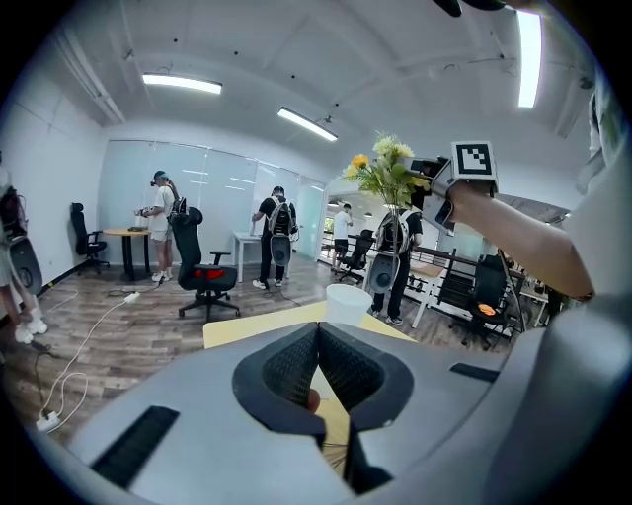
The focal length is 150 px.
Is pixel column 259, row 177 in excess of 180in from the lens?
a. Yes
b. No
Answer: b
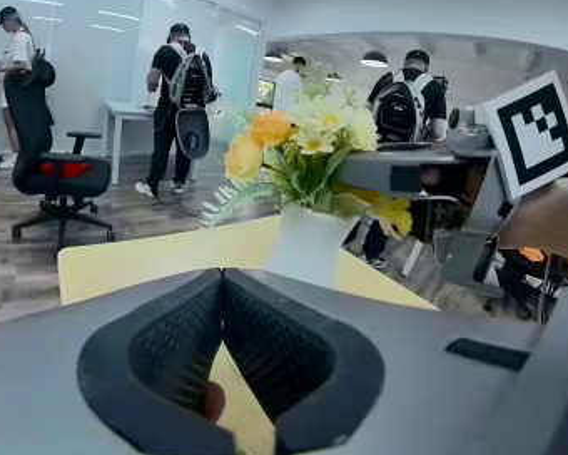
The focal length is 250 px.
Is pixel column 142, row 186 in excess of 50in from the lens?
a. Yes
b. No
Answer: a
